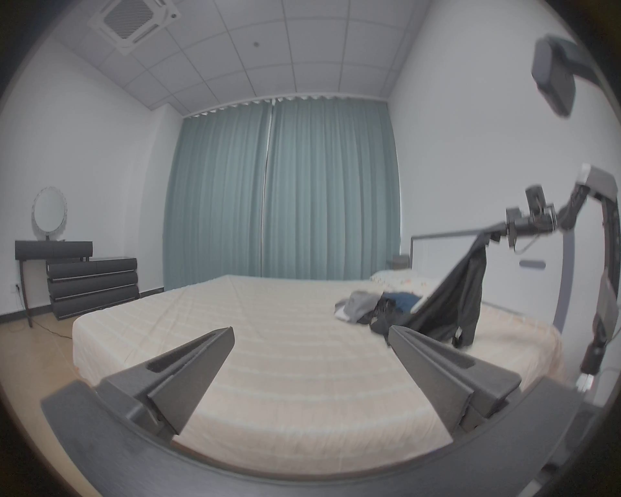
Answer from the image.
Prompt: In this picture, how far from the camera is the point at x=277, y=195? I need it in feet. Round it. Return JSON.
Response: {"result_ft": 6}

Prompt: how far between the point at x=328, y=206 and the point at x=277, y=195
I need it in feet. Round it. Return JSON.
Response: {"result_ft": 2}

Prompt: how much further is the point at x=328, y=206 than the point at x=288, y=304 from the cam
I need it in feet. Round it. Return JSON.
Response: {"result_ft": 3}

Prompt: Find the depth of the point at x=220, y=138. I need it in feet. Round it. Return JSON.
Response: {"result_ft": 7}

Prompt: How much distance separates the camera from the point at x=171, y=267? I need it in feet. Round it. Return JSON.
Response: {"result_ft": 7}

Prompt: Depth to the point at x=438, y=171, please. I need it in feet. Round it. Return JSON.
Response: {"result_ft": 4}

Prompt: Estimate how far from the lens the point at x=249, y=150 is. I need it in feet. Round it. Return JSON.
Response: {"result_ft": 6}

